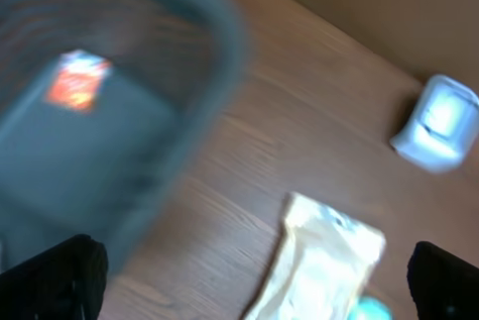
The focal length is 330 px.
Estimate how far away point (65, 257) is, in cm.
8.1
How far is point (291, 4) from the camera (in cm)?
61.8
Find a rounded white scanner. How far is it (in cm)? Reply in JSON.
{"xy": [435, 139], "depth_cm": 52.8}
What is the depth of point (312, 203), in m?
0.510
